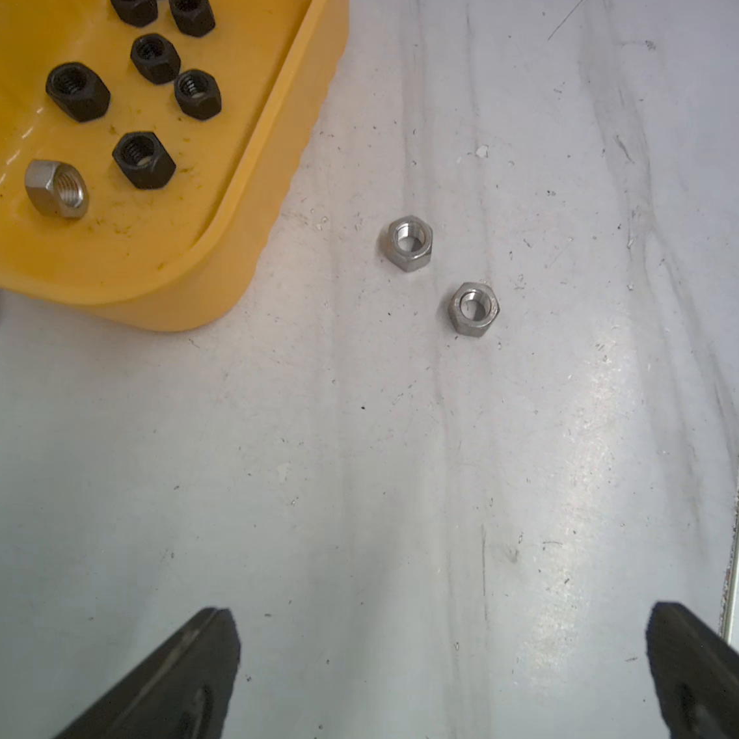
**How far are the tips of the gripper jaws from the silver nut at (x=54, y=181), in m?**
0.239

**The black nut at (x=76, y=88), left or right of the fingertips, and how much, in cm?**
18.2 to the left

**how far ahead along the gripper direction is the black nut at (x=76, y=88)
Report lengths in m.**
0.204

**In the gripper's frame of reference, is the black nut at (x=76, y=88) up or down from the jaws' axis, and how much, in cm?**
10.9 up

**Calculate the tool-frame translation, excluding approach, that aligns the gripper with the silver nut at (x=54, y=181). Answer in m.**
0.169 to the left, 0.071 up

